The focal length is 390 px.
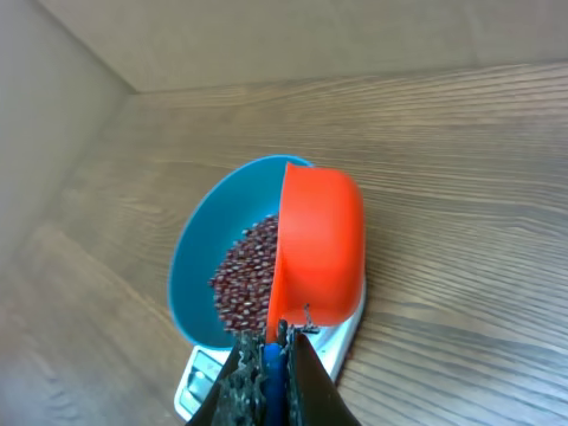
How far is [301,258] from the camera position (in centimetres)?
12.4

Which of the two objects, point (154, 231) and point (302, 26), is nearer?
point (302, 26)

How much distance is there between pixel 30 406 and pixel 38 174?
1.801 feet

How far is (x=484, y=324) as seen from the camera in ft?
0.905

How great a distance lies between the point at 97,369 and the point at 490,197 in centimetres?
50.5

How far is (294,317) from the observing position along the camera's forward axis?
5.23 inches

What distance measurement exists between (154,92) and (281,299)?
34.78 inches

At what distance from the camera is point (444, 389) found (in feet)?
0.887

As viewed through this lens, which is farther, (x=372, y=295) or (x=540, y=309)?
(x=372, y=295)

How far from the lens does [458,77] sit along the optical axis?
0.402m

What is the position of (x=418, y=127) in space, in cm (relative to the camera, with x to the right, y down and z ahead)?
(14.1, -9.0, 40.1)

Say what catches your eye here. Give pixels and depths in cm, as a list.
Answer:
- blue bowl (191,253): 36.3 cm
- red scoop (317,253): 12.5 cm

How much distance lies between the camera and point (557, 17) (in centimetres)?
31.7

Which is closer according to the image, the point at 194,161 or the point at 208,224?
the point at 208,224

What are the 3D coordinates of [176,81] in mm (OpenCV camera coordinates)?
(-218, -269, 780)

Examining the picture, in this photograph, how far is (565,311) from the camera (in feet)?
0.831

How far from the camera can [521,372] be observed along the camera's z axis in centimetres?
25.0

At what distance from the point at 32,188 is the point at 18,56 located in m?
0.291
